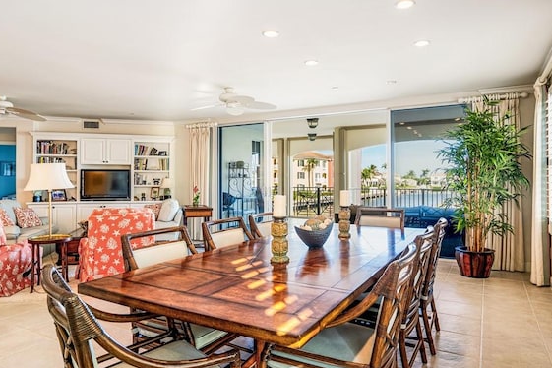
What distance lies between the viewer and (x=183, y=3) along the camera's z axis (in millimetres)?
2609

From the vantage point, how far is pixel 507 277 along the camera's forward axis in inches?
185

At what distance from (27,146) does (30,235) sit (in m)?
2.43

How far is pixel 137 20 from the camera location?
289 cm

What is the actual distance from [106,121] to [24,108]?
5.29 ft

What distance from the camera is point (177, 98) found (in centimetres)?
574

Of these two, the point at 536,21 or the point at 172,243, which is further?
the point at 536,21

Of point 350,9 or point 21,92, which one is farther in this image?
point 21,92

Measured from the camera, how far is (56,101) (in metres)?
5.96

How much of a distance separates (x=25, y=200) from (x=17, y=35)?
512 centimetres

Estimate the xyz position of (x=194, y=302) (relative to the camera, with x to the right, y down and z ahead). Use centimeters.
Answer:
(-33, 48, 153)

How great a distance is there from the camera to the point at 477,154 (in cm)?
465

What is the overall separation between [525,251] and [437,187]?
56.2 inches

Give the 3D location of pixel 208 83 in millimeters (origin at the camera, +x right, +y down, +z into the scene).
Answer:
(-862, -1282, 4767)

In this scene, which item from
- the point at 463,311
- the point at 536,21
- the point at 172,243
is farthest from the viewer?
the point at 463,311

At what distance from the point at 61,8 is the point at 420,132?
4.92 metres

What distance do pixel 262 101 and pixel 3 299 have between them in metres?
4.15

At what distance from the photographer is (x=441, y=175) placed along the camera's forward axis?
5740 millimetres

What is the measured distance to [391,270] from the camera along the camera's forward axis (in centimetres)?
146

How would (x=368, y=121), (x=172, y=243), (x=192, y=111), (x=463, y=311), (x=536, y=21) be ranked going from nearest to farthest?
(x=172, y=243), (x=536, y=21), (x=463, y=311), (x=192, y=111), (x=368, y=121)

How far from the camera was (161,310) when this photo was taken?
59.0 inches

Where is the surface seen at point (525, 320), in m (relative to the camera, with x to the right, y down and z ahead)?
(2.17, 1.18, 3.30)
